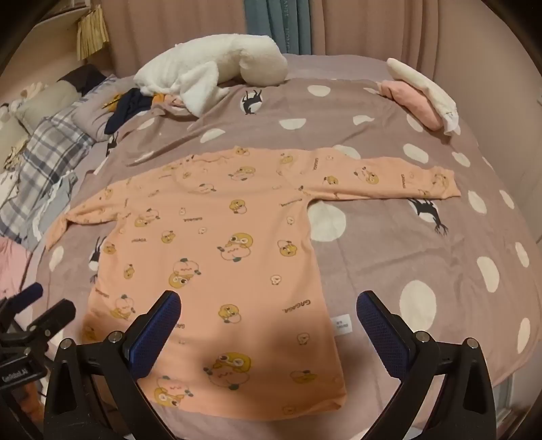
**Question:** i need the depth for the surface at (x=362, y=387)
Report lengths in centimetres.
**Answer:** Roughly 15.5 centimetres

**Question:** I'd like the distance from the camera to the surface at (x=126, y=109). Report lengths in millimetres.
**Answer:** Roughly 518 millimetres

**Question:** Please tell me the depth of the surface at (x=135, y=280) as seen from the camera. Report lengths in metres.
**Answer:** Roughly 0.242 metres

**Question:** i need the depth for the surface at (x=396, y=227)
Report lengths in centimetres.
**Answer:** Roughly 26.7 centimetres

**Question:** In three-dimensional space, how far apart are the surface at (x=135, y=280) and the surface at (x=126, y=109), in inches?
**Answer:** Roughly 26.2 inches

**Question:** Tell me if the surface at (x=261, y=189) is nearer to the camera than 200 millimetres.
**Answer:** No

